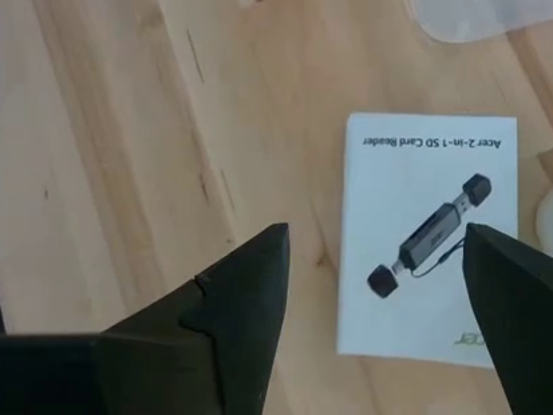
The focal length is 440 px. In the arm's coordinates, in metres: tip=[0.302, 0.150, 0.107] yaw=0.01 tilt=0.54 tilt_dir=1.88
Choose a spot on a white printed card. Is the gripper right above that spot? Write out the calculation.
White printed card: at (426, 234)
Where the gripper would land: (402, 246)
Offset right in the image ≈ 0.011 m
Offset up in the image ≈ 0.005 m
Image right, in the arm's axes = (cos(yaw), sin(yaw)) = (cos(0.01), sin(0.01)) = (1.000, 0.010)
Image up, in the arm's axes = (-sin(yaw), cos(yaw)) = (-0.010, 1.000)
Move = offset right · image right + offset up · image up = 0.011 · (1.000, 0.010) + 0.005 · (-0.010, 1.000) = (0.011, 0.005) m
Target = tip + move = (0.302, 0.150) + (0.011, 0.005) = (0.313, 0.155) m
Length of the move = √(0.011² + 0.005²) = 0.012 m
Lined up (within 0.02 m)? 0.012 < 0.02, so yes
